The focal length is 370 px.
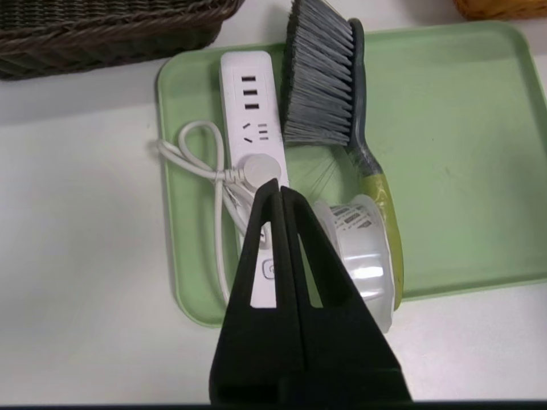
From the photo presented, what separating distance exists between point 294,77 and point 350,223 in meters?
0.135

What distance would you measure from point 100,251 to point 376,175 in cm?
25.8

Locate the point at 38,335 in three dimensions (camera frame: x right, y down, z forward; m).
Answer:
(-0.208, 0.116, 0.309)

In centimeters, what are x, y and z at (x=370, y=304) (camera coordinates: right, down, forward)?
(6.3, 6.5, 24.4)

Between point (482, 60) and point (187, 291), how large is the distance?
382 millimetres

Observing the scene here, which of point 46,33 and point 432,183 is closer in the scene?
point 46,33

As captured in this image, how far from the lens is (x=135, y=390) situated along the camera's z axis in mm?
306

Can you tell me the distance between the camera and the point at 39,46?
0.269m

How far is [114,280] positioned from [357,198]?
22.4 cm

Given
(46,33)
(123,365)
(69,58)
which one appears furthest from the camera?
(69,58)

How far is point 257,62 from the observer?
342 millimetres

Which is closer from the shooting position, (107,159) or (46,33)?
(46,33)

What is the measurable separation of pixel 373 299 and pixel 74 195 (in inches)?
11.07

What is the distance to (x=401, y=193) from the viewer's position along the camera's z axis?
0.361 meters

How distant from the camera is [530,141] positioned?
15.04 inches

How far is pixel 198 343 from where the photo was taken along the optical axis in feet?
1.045

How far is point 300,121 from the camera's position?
0.316 m

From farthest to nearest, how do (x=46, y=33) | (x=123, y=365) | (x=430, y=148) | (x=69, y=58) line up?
1. (x=430, y=148)
2. (x=69, y=58)
3. (x=123, y=365)
4. (x=46, y=33)

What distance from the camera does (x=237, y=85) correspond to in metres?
0.334

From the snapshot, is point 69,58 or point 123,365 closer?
point 123,365

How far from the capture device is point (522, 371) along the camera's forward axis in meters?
0.334

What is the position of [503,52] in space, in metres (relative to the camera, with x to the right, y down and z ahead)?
(0.243, -0.161, 0.403)

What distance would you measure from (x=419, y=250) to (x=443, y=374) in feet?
0.361
